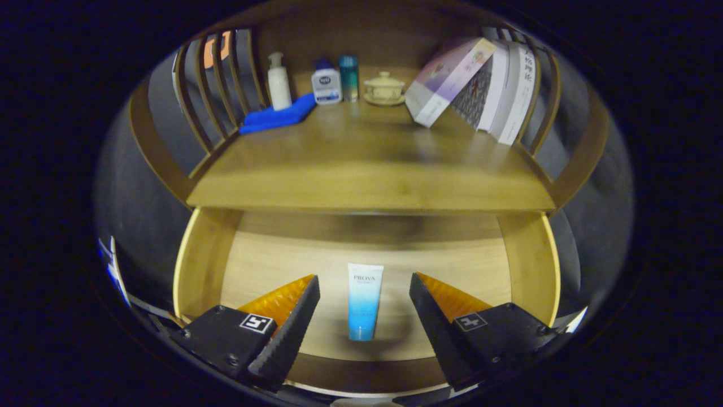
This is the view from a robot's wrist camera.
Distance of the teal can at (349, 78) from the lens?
Roughly 28.9cm
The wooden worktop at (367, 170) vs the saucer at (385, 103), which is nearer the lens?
The wooden worktop
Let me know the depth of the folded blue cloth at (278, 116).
Roughly 25.6cm
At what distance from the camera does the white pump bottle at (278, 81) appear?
Roughly 26.9cm
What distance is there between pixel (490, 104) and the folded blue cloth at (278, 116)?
Roughly 36.0cm
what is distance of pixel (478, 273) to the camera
Roughly 20.7cm
